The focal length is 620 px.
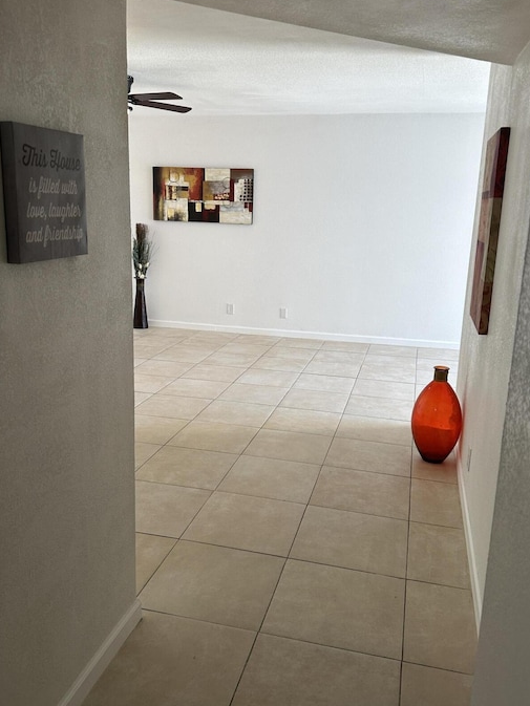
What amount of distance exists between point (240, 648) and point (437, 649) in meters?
0.74

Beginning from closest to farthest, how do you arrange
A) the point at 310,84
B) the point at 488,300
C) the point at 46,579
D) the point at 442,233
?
the point at 46,579, the point at 488,300, the point at 310,84, the point at 442,233

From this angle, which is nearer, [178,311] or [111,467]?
[111,467]

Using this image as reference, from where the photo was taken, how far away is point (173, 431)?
4422 mm

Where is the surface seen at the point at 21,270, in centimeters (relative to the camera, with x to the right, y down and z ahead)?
(-62, -21, 157)

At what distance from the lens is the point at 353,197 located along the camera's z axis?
6989mm

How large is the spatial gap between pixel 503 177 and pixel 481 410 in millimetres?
1084

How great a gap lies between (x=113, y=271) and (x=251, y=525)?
66.7 inches

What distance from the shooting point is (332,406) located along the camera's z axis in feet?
16.7

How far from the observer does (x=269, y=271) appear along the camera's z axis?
744cm

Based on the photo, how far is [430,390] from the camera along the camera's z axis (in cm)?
394

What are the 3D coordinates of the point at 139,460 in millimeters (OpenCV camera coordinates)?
(-798, 677, 3932)

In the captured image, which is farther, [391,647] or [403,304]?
[403,304]

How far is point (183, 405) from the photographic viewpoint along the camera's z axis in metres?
4.99

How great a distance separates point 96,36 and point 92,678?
205 cm

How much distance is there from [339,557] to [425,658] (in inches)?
27.5

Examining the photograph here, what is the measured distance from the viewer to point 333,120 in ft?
22.5

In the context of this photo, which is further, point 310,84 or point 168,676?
point 310,84

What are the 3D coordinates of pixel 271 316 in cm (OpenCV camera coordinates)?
(8, -45, 759)

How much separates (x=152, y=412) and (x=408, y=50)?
3.06 meters

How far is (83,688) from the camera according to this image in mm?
2048

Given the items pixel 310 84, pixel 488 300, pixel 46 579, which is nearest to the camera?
pixel 46 579

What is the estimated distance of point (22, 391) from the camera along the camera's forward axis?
161 centimetres
